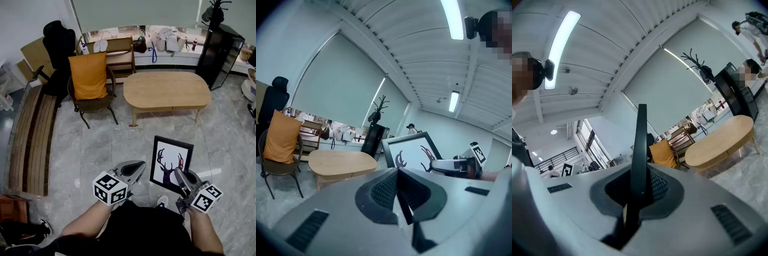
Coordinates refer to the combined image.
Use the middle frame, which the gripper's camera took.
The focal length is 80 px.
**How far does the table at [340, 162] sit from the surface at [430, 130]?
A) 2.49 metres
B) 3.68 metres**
B

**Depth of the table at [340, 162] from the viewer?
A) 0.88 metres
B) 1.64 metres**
A

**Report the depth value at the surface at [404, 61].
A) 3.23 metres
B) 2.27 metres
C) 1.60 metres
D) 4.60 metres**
C

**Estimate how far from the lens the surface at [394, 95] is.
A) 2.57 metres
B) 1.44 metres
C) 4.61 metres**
A

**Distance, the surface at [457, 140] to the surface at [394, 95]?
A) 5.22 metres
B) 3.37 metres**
B

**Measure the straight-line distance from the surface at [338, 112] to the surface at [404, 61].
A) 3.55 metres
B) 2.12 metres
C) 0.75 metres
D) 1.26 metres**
B

